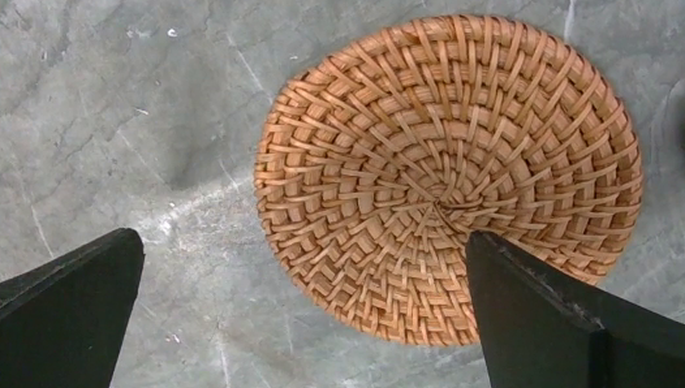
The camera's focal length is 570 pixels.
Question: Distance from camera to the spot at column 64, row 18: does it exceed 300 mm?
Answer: No

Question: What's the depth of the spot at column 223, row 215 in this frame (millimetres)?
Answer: 165 mm

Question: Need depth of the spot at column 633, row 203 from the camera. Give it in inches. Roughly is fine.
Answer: 6 in

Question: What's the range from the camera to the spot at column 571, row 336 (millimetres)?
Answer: 84 mm

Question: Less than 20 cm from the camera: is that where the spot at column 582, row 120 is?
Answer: Yes

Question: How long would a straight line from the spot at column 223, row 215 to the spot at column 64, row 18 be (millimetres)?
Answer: 68 mm

